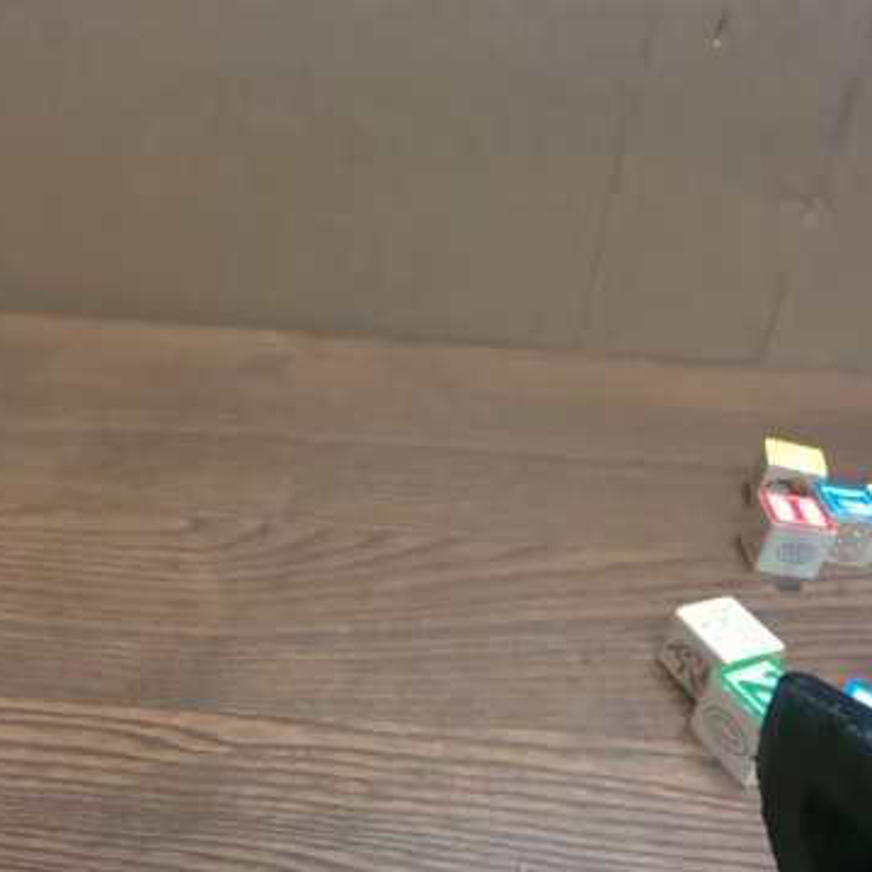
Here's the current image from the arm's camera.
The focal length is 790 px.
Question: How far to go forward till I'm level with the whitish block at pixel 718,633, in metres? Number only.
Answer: 0.174

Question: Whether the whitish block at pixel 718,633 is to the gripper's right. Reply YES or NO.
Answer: YES.

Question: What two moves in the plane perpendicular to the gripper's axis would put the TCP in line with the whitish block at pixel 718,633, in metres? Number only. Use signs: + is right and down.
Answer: [0.151, 0.134]

